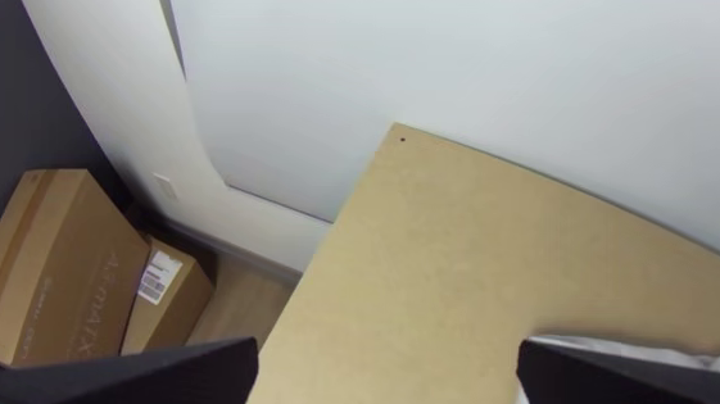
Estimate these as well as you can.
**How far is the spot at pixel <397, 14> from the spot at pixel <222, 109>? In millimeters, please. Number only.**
429

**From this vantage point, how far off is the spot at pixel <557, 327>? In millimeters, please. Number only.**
446

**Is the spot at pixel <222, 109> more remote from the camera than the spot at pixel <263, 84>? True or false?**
True.

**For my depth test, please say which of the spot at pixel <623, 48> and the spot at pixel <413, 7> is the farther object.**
spot at pixel <413, 7>

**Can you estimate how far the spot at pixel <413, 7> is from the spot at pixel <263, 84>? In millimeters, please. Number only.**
306

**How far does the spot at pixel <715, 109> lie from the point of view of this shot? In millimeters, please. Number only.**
374

